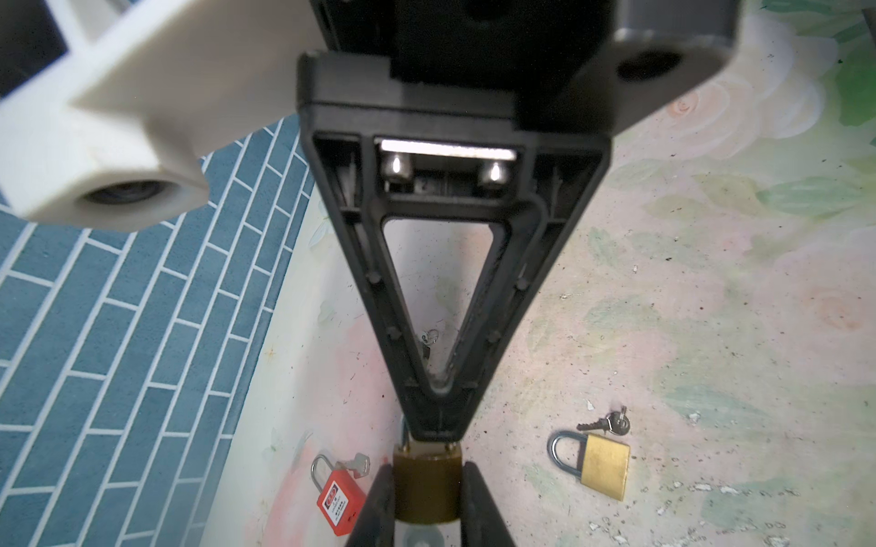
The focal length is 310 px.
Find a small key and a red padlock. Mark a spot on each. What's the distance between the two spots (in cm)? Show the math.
Small key: at (360, 464), depth ≈ 34.7 cm
Red padlock: at (342, 496), depth ≈ 32.3 cm
Offset across the image ≈ 2.4 cm
Depth offset = 34.7 - 32.3 = 2.4 cm
Distance = sqrt(offset across the image^2 + depth offset^2) = sqrt(2.4^2 + 2.4^2) = 3.4 cm
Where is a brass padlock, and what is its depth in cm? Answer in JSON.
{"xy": [607, 454], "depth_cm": 22.1}
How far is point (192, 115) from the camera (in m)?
0.08
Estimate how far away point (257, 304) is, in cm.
57.9
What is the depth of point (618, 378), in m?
0.24
